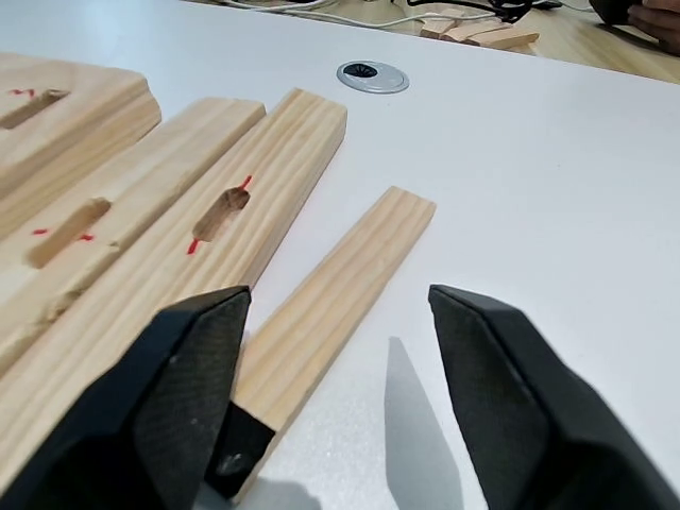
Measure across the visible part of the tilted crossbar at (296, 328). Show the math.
True span ~ 2.8 cm
Endpoints: (274, 313), (337, 355)
Span in pixels = sqrt((337 - 274)**2 + (355 - 313)**2) = 76 px
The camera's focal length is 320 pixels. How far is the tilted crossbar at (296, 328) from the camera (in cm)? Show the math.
Distance = focal length * true span / span in pixels = 320 * 2.8 / 76 = 11.8 cm
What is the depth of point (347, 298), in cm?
12.4
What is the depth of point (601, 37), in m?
0.45
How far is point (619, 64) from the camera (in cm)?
37.1
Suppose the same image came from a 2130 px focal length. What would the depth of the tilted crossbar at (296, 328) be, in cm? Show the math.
Distance = focal length * true span / span in pixels = 2130 * 2.8 / 76 = 78.5 cm
